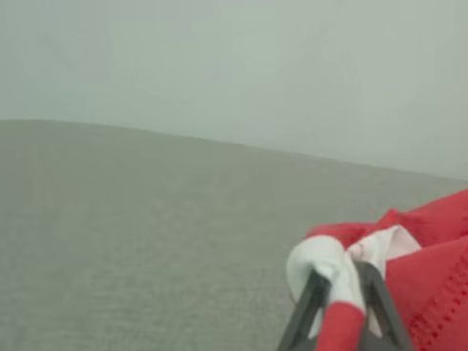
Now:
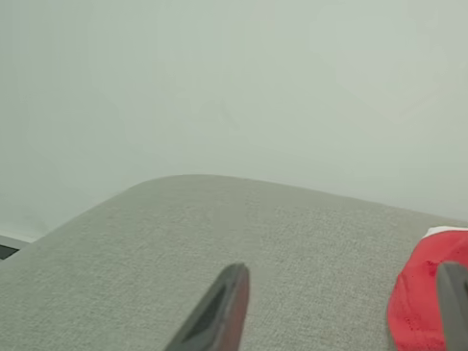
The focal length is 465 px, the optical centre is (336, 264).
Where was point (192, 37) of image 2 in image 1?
out of view
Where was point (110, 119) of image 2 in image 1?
out of view
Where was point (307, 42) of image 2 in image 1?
out of view
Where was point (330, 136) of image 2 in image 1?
[182, 71]
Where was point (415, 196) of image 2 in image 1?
[288, 139]
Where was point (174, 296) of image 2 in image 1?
out of view
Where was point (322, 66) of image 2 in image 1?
out of view
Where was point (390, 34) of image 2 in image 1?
out of view
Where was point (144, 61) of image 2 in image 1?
out of view
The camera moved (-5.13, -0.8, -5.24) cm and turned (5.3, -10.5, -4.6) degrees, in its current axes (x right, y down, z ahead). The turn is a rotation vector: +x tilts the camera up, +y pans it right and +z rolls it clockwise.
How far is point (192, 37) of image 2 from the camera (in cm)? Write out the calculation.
Match in image 1: out of view, so can't triangulate
Estimated depth ≈ 61.0 cm
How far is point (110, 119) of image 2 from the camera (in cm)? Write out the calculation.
Match in image 1: out of view, so can't triangulate
Estimated depth ≈ 68.8 cm
